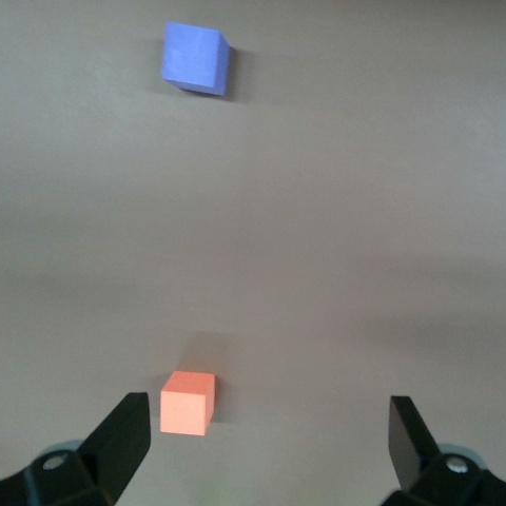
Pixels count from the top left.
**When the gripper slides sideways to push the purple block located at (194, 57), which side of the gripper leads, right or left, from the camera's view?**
left

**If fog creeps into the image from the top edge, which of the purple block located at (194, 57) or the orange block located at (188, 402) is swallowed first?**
the purple block

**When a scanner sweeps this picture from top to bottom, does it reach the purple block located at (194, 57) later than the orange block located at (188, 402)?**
no

